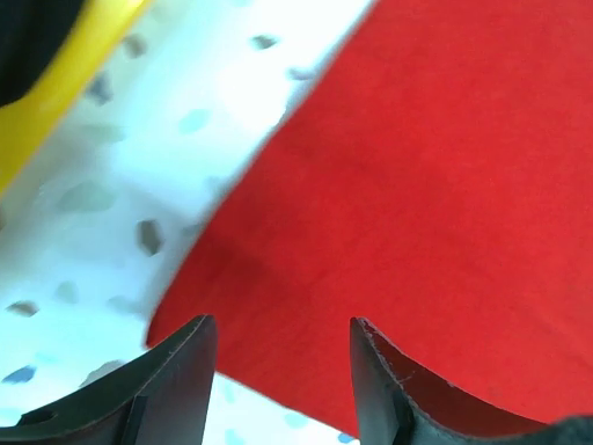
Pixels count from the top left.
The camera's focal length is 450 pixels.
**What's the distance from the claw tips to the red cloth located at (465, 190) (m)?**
Approximately 0.117 meters.

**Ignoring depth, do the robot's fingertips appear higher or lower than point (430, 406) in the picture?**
Higher.

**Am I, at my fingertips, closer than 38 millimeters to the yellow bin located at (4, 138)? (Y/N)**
N

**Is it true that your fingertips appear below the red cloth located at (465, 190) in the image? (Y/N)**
Y.

